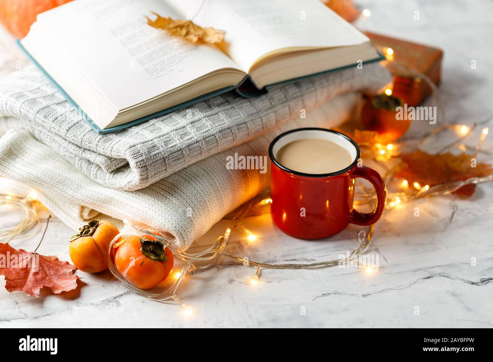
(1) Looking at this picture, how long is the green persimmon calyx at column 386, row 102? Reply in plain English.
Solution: Around 3.7 centimeters long.
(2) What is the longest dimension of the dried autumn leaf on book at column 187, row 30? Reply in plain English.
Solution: That's around 8.3 centimeters.
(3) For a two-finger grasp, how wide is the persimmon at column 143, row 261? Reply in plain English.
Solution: Just about 5.4 centimeters.
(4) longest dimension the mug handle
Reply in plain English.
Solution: around 5.8 centimeters
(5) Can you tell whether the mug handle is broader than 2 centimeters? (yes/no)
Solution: yes
